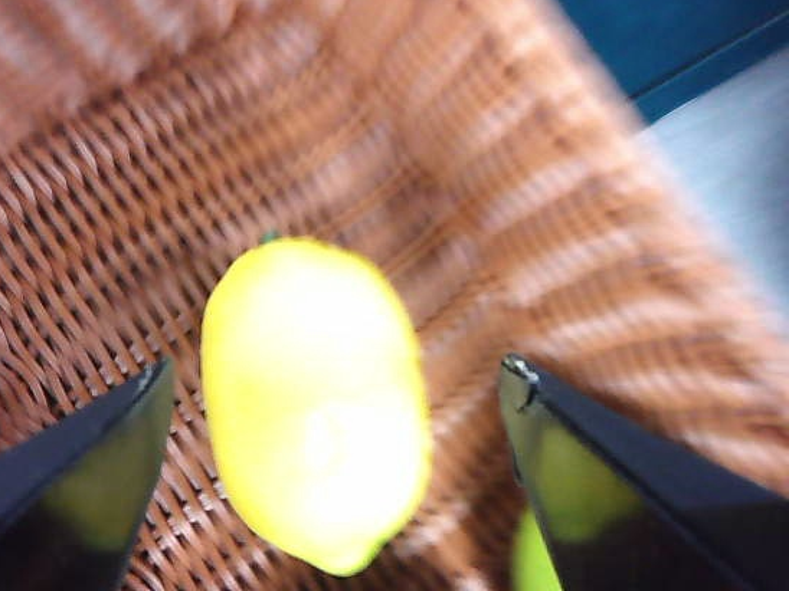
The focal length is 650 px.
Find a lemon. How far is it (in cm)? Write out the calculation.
Position in the image: (343, 335)
Edges: (207, 422), (424, 390)
Apparent size = √((424 − 207)² + (422 − 390)²) = 219 px
Real size ≈ 5.3 cm
Distance from the camera = focal length × real size ÷ apparent size = 650 × 5.3 ÷ 219 = 15.7 cm
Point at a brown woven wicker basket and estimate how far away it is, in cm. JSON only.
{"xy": [121, 88], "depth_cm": 20.8}
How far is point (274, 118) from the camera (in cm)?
21.1
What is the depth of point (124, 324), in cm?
19.7
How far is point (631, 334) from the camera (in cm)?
17.6
